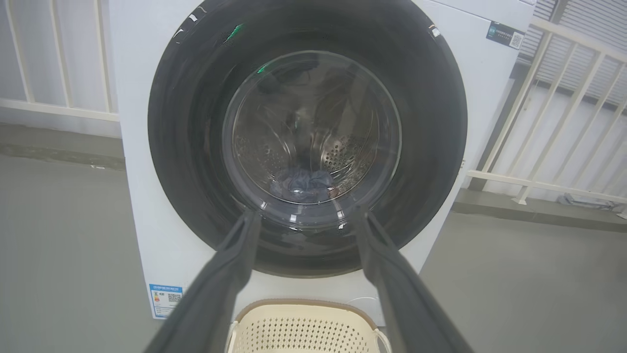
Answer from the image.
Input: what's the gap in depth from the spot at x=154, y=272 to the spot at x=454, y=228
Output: Depth-wise, the spot at x=454, y=228 exceeds the spot at x=154, y=272 by 76.2 centimetres.
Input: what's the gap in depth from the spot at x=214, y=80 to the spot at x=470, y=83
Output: Depth-wise, the spot at x=470, y=83 exceeds the spot at x=214, y=80 by 5.4 centimetres.
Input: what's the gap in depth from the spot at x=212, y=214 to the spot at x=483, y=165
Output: Depth-wise, the spot at x=483, y=165 exceeds the spot at x=212, y=214 by 116.8 centimetres.
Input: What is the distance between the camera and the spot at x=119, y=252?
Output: The camera sees the spot at x=119, y=252 at a depth of 69.2 centimetres.
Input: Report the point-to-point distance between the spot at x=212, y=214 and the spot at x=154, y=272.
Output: A string stretched from the spot at x=212, y=214 to the spot at x=154, y=272 would measure 21.2 centimetres.
